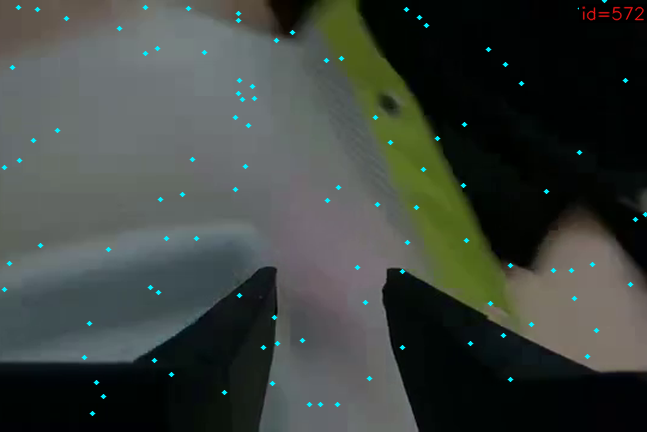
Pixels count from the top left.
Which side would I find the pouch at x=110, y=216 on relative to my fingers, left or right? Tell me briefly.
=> Easy: left.
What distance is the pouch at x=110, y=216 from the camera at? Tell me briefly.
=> Around 19.3 cm.
